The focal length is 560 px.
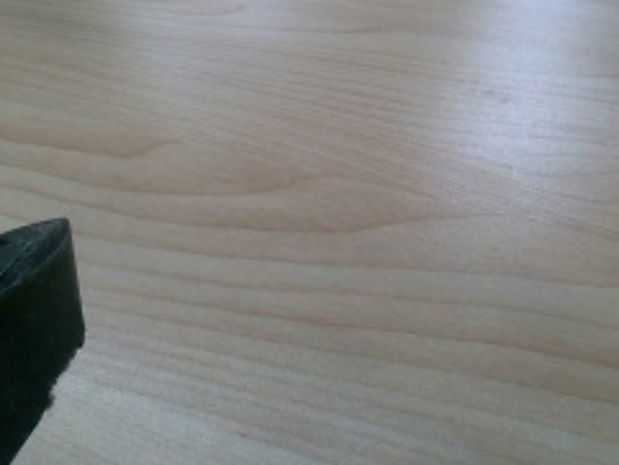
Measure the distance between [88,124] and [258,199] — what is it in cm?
7.5

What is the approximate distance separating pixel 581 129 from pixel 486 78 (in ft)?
0.14

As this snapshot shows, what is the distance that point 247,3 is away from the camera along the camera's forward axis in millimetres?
258

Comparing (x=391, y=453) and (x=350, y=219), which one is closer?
(x=391, y=453)

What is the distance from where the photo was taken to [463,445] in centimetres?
12.4

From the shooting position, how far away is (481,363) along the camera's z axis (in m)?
0.14

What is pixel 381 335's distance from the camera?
0.14 meters

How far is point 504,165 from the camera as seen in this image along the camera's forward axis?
183 millimetres

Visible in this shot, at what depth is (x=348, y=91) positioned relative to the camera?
0.693 feet

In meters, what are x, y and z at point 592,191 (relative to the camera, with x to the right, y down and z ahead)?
(0.089, -0.013, 0.174)

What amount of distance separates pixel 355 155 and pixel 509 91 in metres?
0.07

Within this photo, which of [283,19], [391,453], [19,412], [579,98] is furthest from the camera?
[283,19]

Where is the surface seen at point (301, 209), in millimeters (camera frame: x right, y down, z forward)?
(-2, -7, 171)

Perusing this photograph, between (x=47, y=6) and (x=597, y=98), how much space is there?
246 mm

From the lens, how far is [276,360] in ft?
0.45

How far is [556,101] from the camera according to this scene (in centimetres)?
20.6

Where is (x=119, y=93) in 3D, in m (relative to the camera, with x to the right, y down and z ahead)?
(-0.073, -0.053, 0.211)

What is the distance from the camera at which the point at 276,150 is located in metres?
0.19

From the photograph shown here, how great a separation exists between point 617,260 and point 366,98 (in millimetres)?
101

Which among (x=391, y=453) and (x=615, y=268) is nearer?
(x=391, y=453)

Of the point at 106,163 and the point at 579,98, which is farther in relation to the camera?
the point at 579,98

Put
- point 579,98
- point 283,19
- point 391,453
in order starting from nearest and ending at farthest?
1. point 391,453
2. point 579,98
3. point 283,19
